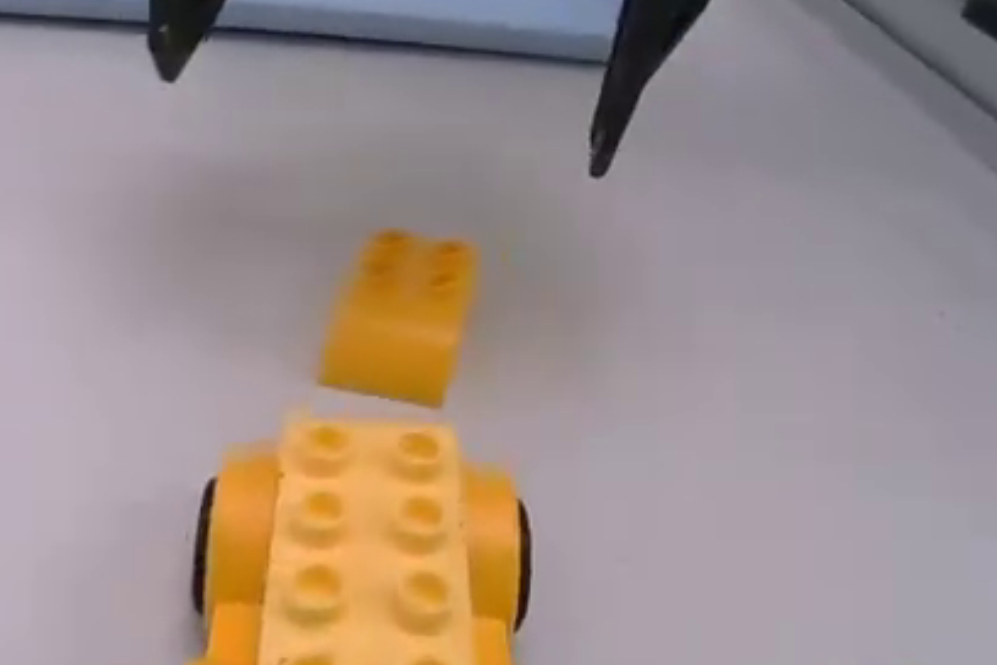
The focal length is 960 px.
Q1. Before I do anything, I need to know how wide the block at <401, 311> is.
1: 2.0 centimeters
2: 5.5 centimeters
3: 9.2 centimeters
4: 3.3 centimeters
A1. 4

Q2. Compute the depth of the block at <401, 311> in camera coordinates.
1: 84.8 centimeters
2: 45.5 centimeters
3: 24.4 centimeters
A2. 3

